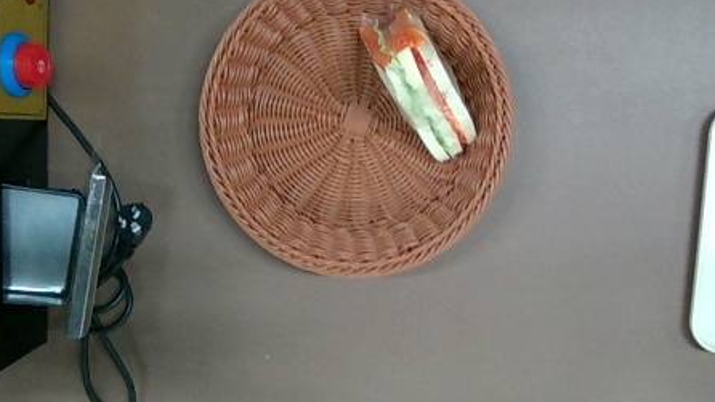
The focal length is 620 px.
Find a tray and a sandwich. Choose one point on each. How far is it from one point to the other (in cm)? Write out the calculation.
Tray: at (318, 165), depth ~ 62.0 cm
Sandwich: at (414, 72), depth ~ 54.3 cm
Offset in the image plane ~ 12.3 cm
Depth offset = 62.0 - 54.3 = 7.7 cm
Total distance = sqrt(offset in the image plane**2 + depth offset**2) = sqrt(12.3**2 + 7.7**2) = 14.5 cm
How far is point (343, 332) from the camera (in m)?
0.649
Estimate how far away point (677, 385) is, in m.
0.662
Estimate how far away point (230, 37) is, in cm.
57.4
